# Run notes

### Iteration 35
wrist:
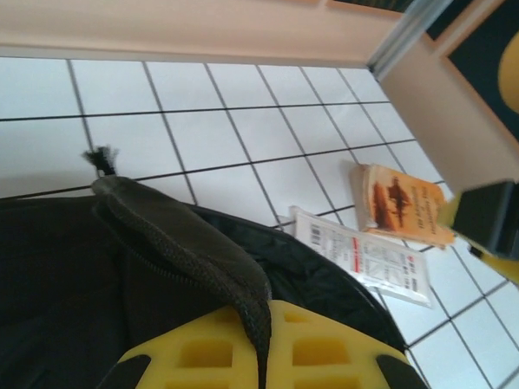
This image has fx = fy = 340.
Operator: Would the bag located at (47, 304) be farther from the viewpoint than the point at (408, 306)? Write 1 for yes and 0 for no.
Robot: 0
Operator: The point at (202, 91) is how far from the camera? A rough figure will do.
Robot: 52 cm.
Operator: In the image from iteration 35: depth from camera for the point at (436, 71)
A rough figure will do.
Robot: 72 cm.

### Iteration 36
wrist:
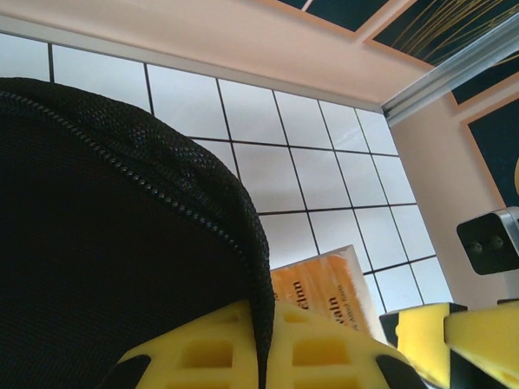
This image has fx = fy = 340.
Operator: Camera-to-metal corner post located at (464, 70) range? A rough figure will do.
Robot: 65 cm.
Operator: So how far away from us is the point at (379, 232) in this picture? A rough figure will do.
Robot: 55 cm.
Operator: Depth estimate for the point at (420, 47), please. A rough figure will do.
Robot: 59 cm.
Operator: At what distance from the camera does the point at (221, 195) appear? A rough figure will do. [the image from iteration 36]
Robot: 6 cm.
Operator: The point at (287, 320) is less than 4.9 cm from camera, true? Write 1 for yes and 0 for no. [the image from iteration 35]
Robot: 0
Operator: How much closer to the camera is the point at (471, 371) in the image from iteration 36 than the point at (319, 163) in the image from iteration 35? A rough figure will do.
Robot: 31 cm.
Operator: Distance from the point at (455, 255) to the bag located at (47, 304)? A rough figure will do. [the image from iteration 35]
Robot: 58 cm.
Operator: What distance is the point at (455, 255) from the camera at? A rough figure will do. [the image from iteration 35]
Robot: 57 cm.
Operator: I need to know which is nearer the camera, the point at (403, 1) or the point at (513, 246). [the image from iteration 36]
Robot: The point at (513, 246).
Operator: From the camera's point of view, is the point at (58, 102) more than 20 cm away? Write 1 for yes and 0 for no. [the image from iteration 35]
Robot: 1
